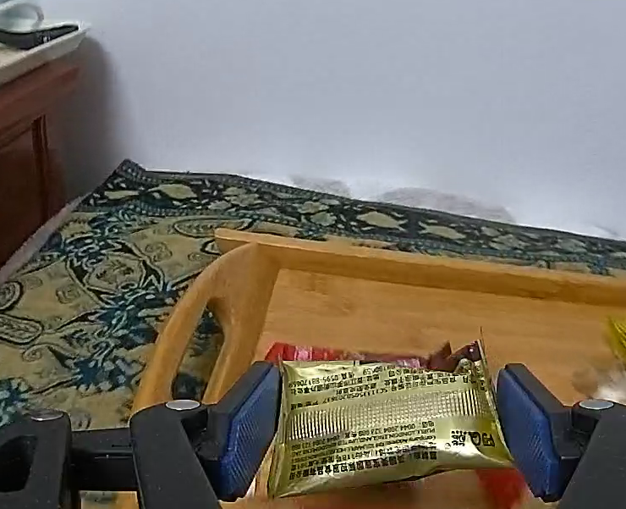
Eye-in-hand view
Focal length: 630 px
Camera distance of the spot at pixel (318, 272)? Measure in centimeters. 39.0cm.
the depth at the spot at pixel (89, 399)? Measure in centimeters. 29.0cm.
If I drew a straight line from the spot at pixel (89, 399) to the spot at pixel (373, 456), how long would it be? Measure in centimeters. 19.5cm.
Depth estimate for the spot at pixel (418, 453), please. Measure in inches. 5.5in.
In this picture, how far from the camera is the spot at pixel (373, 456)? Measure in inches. 5.6in.
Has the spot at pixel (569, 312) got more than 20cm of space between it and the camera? Yes.
